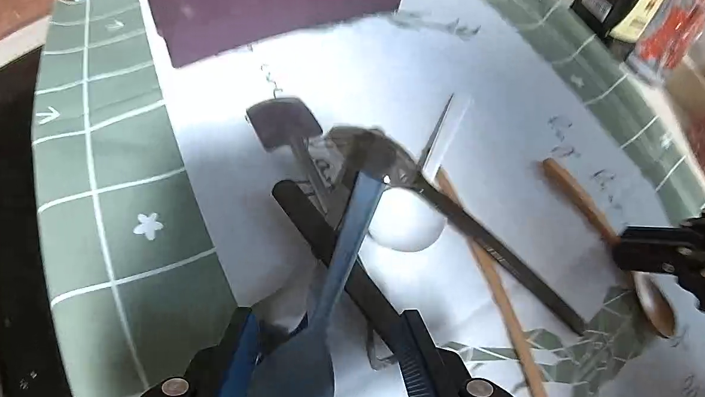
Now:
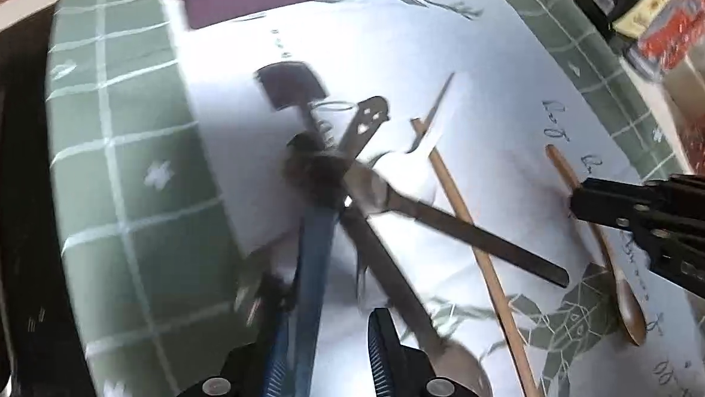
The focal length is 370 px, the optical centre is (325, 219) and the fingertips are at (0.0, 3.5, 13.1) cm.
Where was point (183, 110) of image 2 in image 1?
[171, 155]
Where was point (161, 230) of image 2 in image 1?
[152, 284]
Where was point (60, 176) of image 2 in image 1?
[45, 227]
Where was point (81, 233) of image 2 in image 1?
[71, 291]
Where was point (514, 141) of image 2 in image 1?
[521, 163]
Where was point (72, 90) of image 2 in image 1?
[58, 137]
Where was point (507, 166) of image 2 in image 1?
[515, 190]
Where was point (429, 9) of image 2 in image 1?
[423, 31]
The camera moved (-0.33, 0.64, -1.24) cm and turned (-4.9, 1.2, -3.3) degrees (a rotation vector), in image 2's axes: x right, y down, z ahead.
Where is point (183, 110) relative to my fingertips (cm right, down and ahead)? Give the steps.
In image 1: (171, 155)
Lens distortion: too large to triangulate
Depth by eye ≈ 18.5 cm
Right of the camera ≈ -7.7 cm
Down from the camera ≈ -6.0 cm
Offset = (right, down, depth) - fingertips = (-7.7, -6.0, 18.5) - (0.0, 3.5, 13.1) = (-7.7, -9.5, 5.4) cm
Is that point where the fingertips would close? no
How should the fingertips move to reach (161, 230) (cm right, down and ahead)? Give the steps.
In image 1: (152, 284)
Lens distortion: too large to triangulate
Depth by eye ≈ 15.7 cm
Right of the camera ≈ -7.5 cm
Down from the camera ≈ 0.5 cm
Offset = (right, down, depth) - fingertips = (-7.5, 0.5, 15.7) - (0.0, 3.5, 13.1) = (-7.5, -3.0, 2.6) cm
Is that point where the fingertips would close? no
